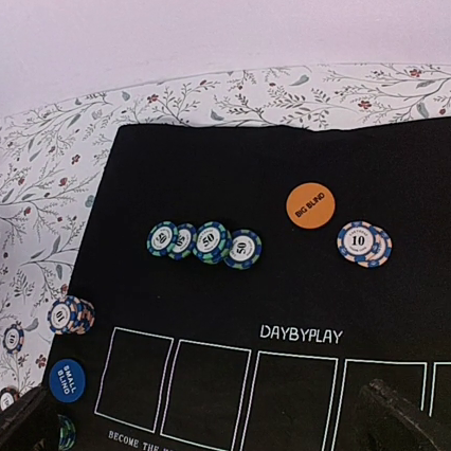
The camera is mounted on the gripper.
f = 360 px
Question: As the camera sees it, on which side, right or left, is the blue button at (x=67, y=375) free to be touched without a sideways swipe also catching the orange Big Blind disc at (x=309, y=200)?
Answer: Left

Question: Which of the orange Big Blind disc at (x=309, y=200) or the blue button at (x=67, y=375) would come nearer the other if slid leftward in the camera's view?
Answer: The orange Big Blind disc

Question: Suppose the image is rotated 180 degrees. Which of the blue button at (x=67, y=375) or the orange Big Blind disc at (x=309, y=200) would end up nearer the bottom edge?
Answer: The orange Big Blind disc

